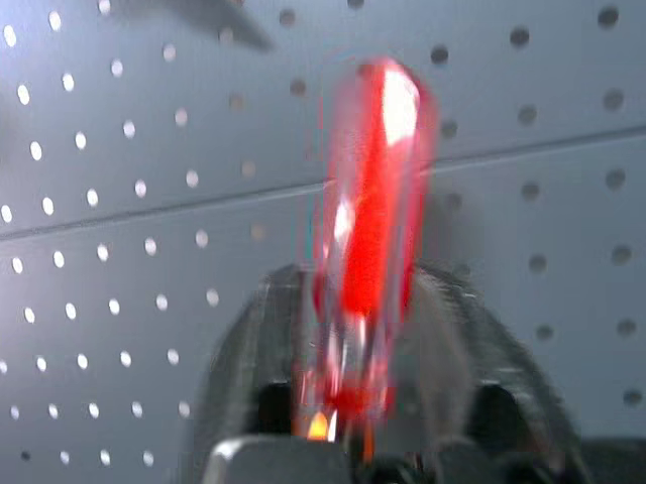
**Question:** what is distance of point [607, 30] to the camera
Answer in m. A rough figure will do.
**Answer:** 0.15

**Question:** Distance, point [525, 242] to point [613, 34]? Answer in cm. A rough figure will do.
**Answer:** 8

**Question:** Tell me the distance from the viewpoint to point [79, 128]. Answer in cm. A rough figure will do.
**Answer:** 20

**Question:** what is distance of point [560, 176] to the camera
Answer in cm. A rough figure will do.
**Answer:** 16

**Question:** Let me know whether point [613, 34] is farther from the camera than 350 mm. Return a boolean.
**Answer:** false

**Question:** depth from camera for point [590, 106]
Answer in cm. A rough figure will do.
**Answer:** 15

